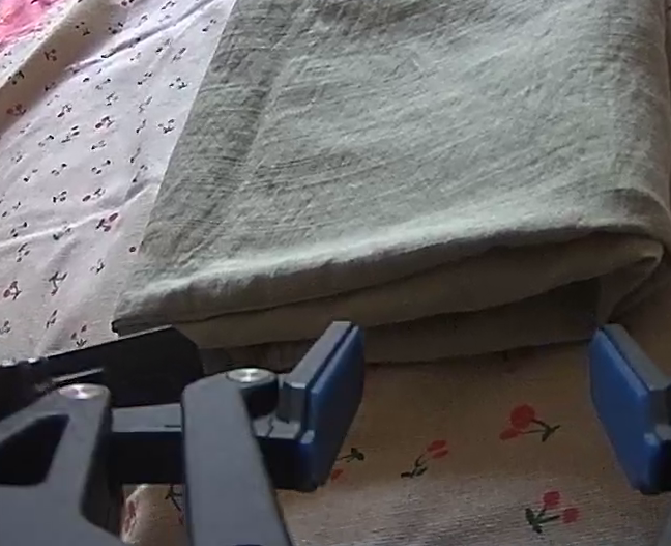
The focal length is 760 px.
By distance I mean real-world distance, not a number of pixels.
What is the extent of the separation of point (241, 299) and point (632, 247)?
0.390 feet

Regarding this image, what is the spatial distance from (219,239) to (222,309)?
0.04 m

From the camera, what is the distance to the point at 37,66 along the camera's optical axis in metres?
0.59

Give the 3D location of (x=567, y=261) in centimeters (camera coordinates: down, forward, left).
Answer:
(-0.2, 17.3, -5.3)

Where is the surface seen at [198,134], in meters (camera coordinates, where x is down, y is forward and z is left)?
(-0.055, 0.308, 0.056)

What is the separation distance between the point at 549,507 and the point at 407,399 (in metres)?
0.06

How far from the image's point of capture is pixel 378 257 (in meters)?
0.20

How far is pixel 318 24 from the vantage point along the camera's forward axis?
32.3 cm

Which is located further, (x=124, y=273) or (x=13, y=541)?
(x=124, y=273)

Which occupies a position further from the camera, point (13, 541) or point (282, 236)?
point (282, 236)

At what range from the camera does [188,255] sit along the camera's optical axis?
270 mm

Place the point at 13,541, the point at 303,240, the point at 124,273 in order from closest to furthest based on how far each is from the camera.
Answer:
1. the point at 13,541
2. the point at 303,240
3. the point at 124,273

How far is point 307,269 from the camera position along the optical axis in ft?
0.72

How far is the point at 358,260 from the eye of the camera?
20.7cm

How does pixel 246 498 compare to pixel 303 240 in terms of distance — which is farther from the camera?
pixel 303 240

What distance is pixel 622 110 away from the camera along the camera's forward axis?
0.19 m

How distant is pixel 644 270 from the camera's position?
0.17 meters

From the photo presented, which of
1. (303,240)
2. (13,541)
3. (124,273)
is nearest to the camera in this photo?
(13,541)

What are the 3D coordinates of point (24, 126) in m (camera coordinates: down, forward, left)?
(-0.104, 0.561, 0.245)

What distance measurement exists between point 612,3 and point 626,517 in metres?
0.15

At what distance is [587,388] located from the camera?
182 millimetres

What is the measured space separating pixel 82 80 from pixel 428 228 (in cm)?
45.0

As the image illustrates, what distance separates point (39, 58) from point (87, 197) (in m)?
0.23
